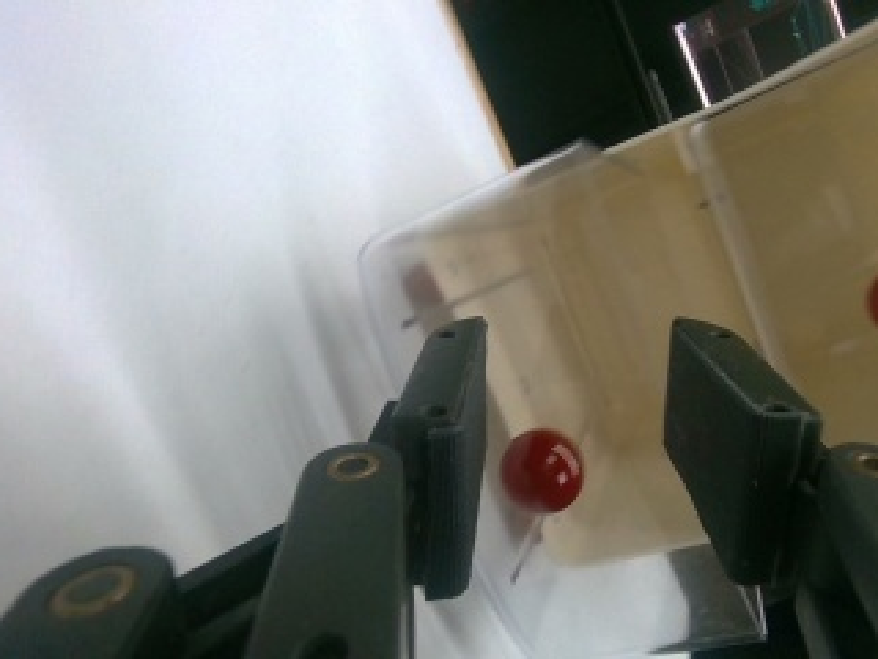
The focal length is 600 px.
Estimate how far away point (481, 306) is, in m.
0.193
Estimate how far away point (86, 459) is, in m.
0.096
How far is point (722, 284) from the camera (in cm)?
16.3
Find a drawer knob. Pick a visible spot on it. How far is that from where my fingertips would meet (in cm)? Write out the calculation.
Where the fingertips would meet: at (560, 375), depth ~ 11.2 cm
Drawer knob: at (544, 468), depth ~ 11.8 cm
Ahead = object depth - fingertip depth = 11.8 - 11.2 = 0.6 cm
Right of the fingertips ~ -0.3 cm
Down from the fingertips ~ 1.9 cm
Straight-line distance = sqrt(ahead**2 + right**2 + down**2) = sqrt(0.6**2 + (-0.3)**2 + 1.9**2) = 2.0 cm
